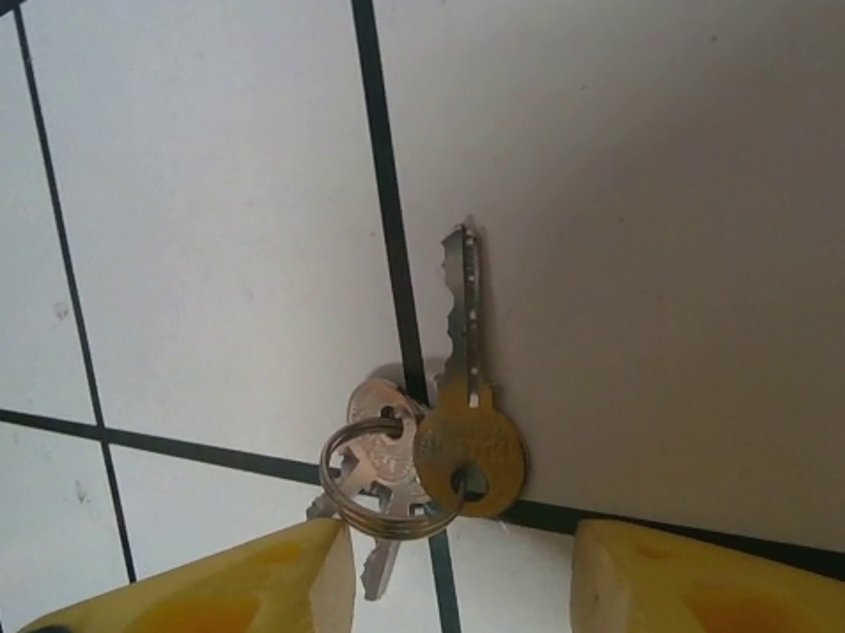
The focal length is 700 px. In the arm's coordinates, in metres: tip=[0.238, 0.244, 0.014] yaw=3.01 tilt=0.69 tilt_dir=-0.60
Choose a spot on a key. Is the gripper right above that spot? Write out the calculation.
Key: at (465, 437)
Where the gripper would land: (497, 530)
Gap right in the image ≈ -0.003 m
Gap up in the image ≈ 0.015 m
Image right, in the arm's axes = (cos(yaw), sin(yaw)) = (cos(3.01), sin(3.01)) = (-0.991, 0.131)
Image up, in the arm's axes = (-sin(yaw), cos(yaw)) = (-0.131, -0.991)
Move = gap right × image right + gap up × image up = -0.003 × (-0.991, 0.131) + 0.015 × (-0.131, -0.991) = (0.001, -0.015) m
New position = tip + move = (0.238, 0.244) + (0.001, -0.015) = (0.239, 0.229) m
Length of the move = √(0.001² + (-0.015)²) = 0.015 m
Lined up (within 0.02 m)? 0.015 < 0.02, so yes
